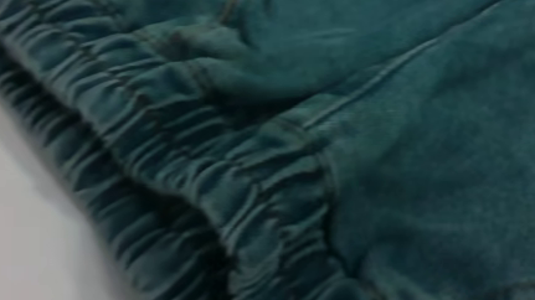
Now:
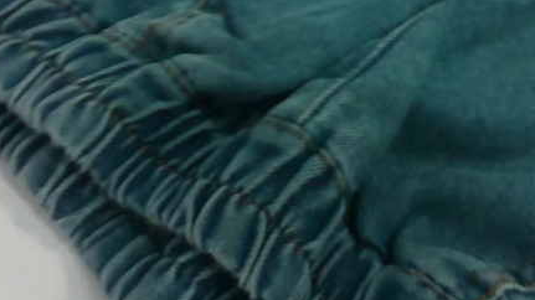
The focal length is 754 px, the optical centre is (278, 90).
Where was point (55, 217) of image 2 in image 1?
[76, 188]
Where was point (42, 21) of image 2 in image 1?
[81, 16]
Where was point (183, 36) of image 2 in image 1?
[205, 42]
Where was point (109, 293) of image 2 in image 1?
[119, 258]
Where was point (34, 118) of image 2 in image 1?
[68, 96]
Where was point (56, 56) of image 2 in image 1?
[91, 47]
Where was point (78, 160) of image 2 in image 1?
[104, 137]
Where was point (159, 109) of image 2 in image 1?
[179, 100]
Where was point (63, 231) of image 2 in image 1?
[82, 202]
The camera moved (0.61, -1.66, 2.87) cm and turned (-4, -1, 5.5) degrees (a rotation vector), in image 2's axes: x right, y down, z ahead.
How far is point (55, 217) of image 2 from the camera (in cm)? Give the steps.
Same point in image 1: (76, 188)
Lens distortion: small
Without the rotation = (76, 188) rotated by (4, 1, -5.5) degrees = (99, 153)
Shift in y = 153 − 217 = -64 px
Pixels from centre = 153 − 90 = 63 px
Depth = (focal length × move down − pixels from centre × move ahead) / shift = (754 × (-1.66) − 63 × 2.87) / (-64) = (-1251.64 − 180.81) / (-64) = -1432.45 / (-64) = 22.4 cm
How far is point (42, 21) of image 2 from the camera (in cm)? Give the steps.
Same point in image 1: (81, 16)
Lens distortion: small
Without the rotation = (81, 16) rotated by (4, 1, -5.5) degrees = (85, -18)
Shift in x = 85 − 42 = 43 px
Pixels from centre = 85 − 278 = -193 px
Depth = (focal length × move right − pixels from centre × move ahead) / shift = (754 × 0.61 − (-193) × 2.87) / 43 = (459.94 − (-553.91)) / 43 = 1013.85 / 43 = 23.6 cm
